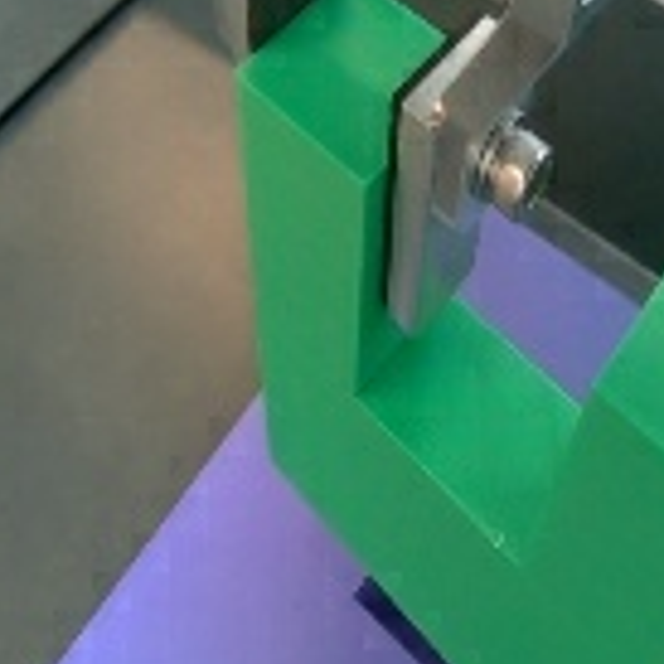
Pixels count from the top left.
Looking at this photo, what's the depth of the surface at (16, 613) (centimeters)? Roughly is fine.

30 cm.

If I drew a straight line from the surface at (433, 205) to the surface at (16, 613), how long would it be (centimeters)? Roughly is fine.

25 cm.

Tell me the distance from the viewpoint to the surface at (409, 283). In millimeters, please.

133 mm.

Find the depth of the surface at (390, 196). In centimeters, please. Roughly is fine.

13 cm.

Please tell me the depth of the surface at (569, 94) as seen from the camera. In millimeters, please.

367 mm.

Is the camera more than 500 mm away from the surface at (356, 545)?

No.

